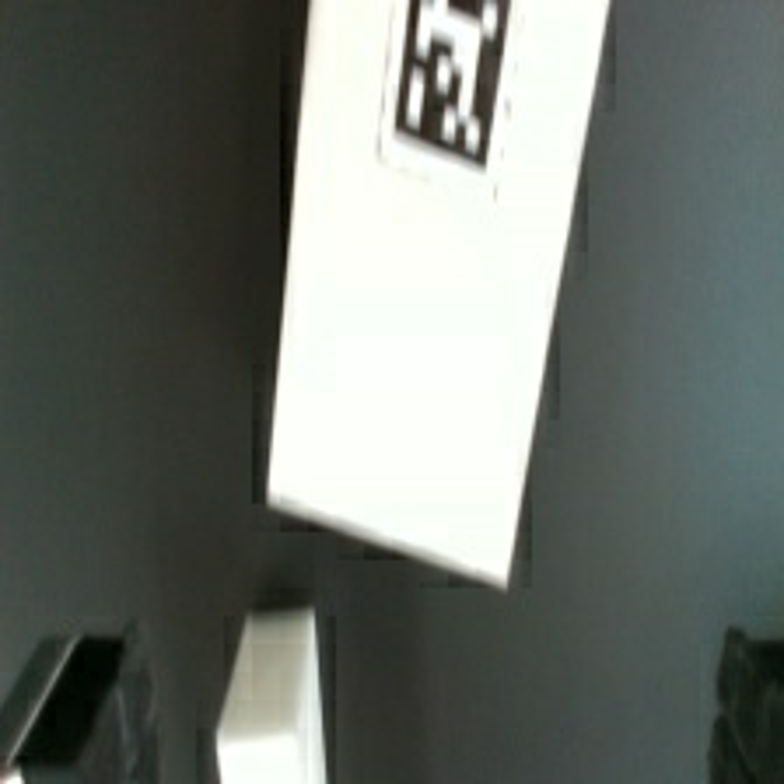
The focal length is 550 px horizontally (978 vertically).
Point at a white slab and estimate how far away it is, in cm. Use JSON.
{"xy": [421, 285], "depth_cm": 11.9}
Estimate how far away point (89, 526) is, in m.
0.164
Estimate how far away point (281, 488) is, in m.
0.127
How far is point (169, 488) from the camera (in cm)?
16.2
